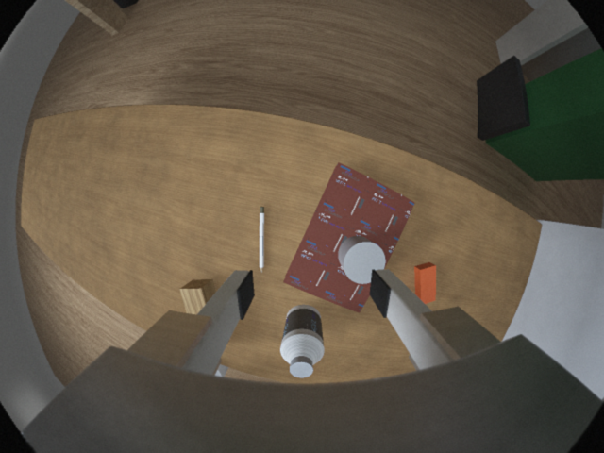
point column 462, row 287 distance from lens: 35.3 cm
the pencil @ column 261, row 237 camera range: 34.7 cm
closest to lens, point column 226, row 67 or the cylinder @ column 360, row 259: The cylinder @ column 360, row 259
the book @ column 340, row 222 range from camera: 31.8 cm
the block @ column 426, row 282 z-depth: 33.0 cm
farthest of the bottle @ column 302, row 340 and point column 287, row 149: Point column 287, row 149
